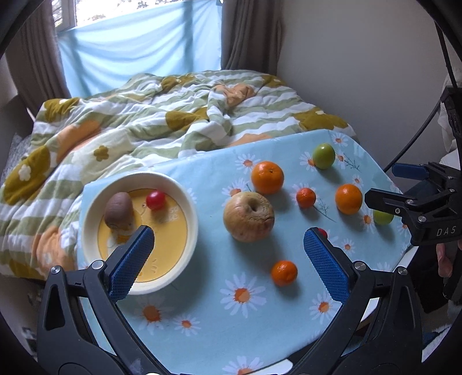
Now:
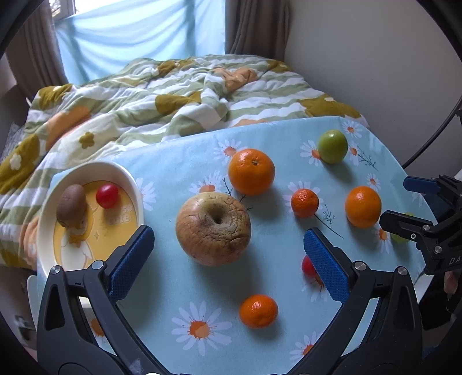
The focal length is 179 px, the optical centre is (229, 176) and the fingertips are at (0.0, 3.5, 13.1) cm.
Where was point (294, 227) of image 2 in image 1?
[300, 215]
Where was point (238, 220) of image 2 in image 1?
[267, 208]
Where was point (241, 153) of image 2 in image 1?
[260, 164]
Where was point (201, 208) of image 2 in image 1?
[244, 201]
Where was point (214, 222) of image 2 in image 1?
[252, 210]
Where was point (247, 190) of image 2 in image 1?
[266, 190]
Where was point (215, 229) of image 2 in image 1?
[255, 214]
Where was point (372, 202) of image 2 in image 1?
[355, 194]
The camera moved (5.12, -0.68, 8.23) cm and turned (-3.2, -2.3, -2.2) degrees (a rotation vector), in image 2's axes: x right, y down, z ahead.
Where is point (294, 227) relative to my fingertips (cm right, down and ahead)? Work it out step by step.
In image 1: (300, 215)
Lens distortion: small
Without the rotation = (300, 215) rotated by (3.2, 2.3, 2.2) degrees = (306, 208)
Parallax in y = 208 - 227 = -19 px
Pixels from centre = 208 - 176 = 32 px
Depth = (focal length * move down - pixels from centre * move ahead) / parallax = (179 * (-0.68) - 32 * 8.23) / (-19) = (-121.72 - 263.36) / (-19) = -385.08 / (-19) = 20.3 cm
Right of the camera ~ 7.9 cm
Down from the camera ~ 6.2 cm
Offset = (right, down, depth) - fingertips = (7.9, 6.2, 20.3) - (0.0, 3.5, 13.1) = (7.9, 2.7, 7.2) cm
Between the fingers? no
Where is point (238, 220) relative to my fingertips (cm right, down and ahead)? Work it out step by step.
In image 1: (267, 208)
Lens distortion: small
Without the rotation = (267, 208) rotated by (3.2, 2.3, 2.2) degrees = (273, 200)
Parallax in x = 273 - 238 = 35 px
Pixels from centre = 273 - 229 = 44 px
Depth = (focal length * move right - pixels from centre * move ahead) / parallax = (179 * 5.12 - 44 * 8.23) / 35 = (916.48 - 362.12) / 35 = 554.36 / 35 = 15.8 cm
Right of the camera = (x - centre x) * depth / focal length = (238 - 229) * 15.8 / 179 = 0.8 cm
Down from the camera = (y - centre y) * depth / focal length = (220 - 176) * 15.8 / 179 = 3.9 cm
Offset = (right, down, depth) - fingertips = (0.8, 3.9, 15.8) - (0.0, 3.5, 13.1) = (0.8, 0.4, 2.7) cm
Between the fingers? no
